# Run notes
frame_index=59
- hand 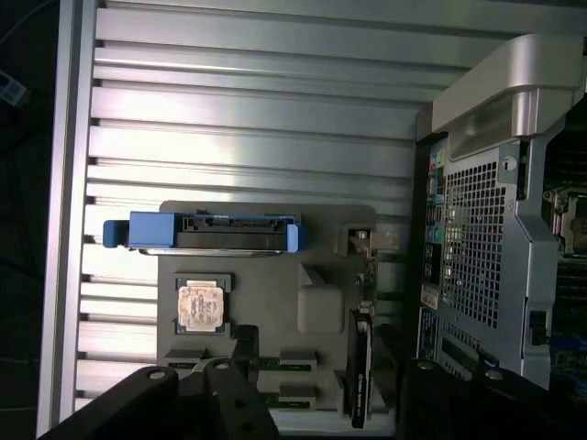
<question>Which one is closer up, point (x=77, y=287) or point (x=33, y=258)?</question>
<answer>point (x=77, y=287)</answer>
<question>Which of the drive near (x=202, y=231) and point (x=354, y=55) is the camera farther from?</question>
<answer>point (x=354, y=55)</answer>
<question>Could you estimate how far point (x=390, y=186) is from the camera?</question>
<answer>36.9 cm</answer>
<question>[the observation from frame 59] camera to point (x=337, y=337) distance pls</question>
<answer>36.1 cm</answer>
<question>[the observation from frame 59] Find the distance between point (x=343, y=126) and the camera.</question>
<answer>36.7 cm</answer>
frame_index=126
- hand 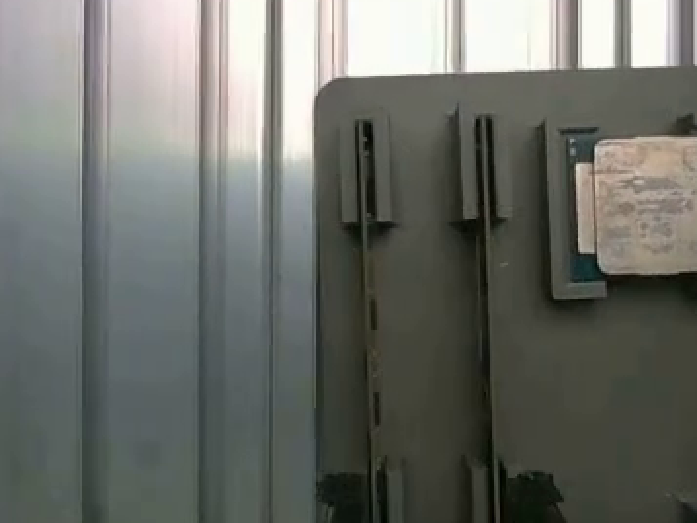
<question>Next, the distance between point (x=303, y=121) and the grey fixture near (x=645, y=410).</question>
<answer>14.8 cm</answer>
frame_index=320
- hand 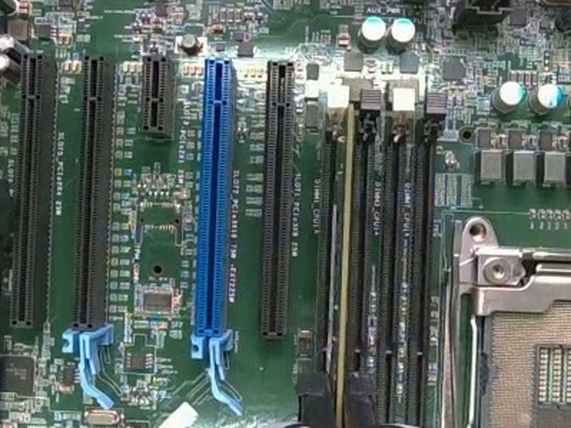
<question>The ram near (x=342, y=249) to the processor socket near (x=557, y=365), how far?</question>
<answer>8.1 cm</answer>
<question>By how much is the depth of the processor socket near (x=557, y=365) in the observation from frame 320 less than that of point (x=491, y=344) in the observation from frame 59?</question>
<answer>4.9 cm</answer>
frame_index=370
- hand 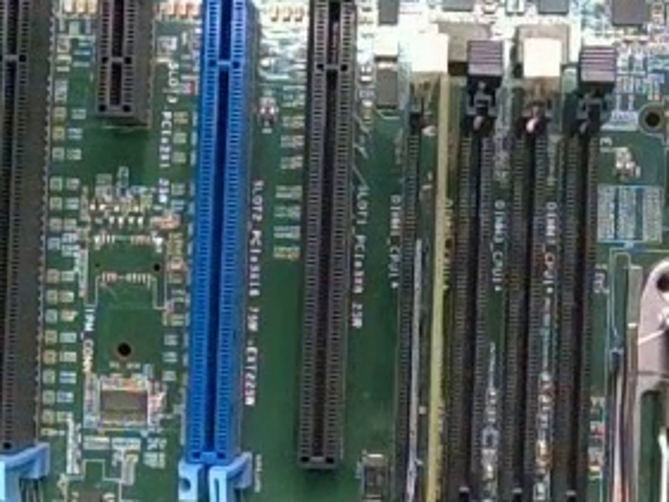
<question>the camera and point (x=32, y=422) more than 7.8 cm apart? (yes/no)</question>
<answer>yes</answer>
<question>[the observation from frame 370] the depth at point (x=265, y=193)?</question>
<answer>18.7 cm</answer>
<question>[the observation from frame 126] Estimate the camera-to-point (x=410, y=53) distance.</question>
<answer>25.9 cm</answer>
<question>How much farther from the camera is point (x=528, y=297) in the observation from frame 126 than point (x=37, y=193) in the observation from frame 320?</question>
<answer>5.9 cm</answer>
